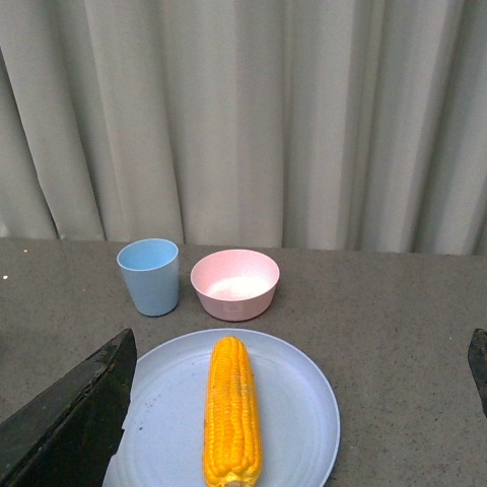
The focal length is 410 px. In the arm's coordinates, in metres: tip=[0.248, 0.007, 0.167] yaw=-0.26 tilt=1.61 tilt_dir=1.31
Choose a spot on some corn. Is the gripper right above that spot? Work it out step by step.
Corn: at (232, 456)
Spot straight below the gripper: below the image
Offset right in the image: about -0.037 m
Offset up in the image: about 0.126 m
Image right, in the arm's axes = (cos(yaw), sin(yaw)) = (cos(-0.26), sin(-0.26)) = (0.966, -0.257)
Image up, in the arm's axes = (-sin(yaw), cos(yaw)) = (0.257, 0.966)
Move = offset right * image right + offset up * image up = -0.037 * (0.966, -0.257) + 0.126 * (0.257, 0.966) = (-0.003, 0.131) m
Target = tip + move = (0.248, 0.007) + (-0.003, 0.131) = (0.245, 0.138) m
Distance to move = sqrt((-0.003)^2 + 0.131^2) = 0.131 m
Lined up (within 0.02 m)? 0.131 >= 0.02, so no
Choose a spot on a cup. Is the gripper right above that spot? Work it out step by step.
Cup: at (153, 291)
Spot straight below the gripper: below the image
Offset right in the image: about -0.151 m
Offset up in the image: about 0.354 m
Image right, in the arm's axes = (cos(yaw), sin(yaw)) = (cos(-0.26), sin(-0.26)) = (0.966, -0.257)
Image up, in the arm's axes = (-sin(yaw), cos(yaw)) = (0.257, 0.966)
Move = offset right * image right + offset up * image up = -0.151 * (0.966, -0.257) + 0.354 * (0.257, 0.966) = (-0.055, 0.381) m
Target = tip + move = (0.248, 0.007) + (-0.055, 0.381) = (0.193, 0.388) m
Distance to move = sqrt((-0.055)^2 + 0.381^2) = 0.385 m
Lined up (within 0.02 m)? 0.385 >= 0.02, so no
